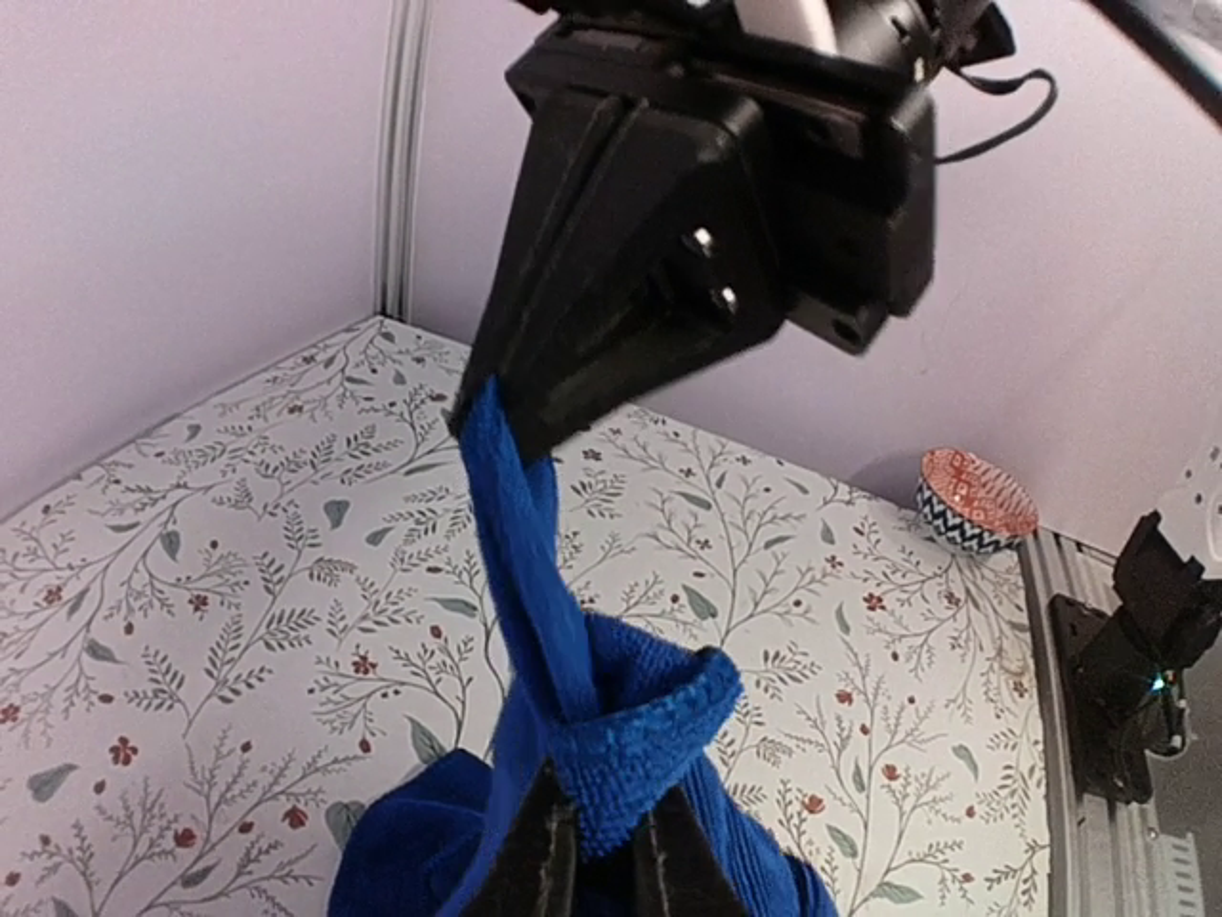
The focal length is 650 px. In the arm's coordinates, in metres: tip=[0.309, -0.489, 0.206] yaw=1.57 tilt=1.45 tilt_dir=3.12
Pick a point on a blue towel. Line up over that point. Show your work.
Blue towel: pixel (417, 845)
Spot straight below the gripper: (607, 778)
Gap right in the image ≈ -0.049 m
Gap up in the image ≈ 0.056 m, after correcting for the viewing angle (in raw pixels, the point is below the landing spot)
Image right, in the arm's axes = (cos(yaw), sin(yaw)) = (cos(1.57), sin(1.57)) = (0.001, 1.000)
Image up, in the arm's axes = (-sin(yaw), cos(yaw)) = (-1.000, 0.001)
Move = gap right * image right + gap up * image up = -0.049 * (0.001, 1.000) + 0.056 * (-1.000, 0.001) = (-0.056, -0.049) m
Goal = tip + move = (0.309, -0.489) + (-0.056, -0.049) = (0.253, -0.538) m
Length of the move = sqrt((-0.056)^2 + (-0.049)^2) = 0.074 m
Already lined up (within 0.02 m)? 0.074 >= 0.02, so no
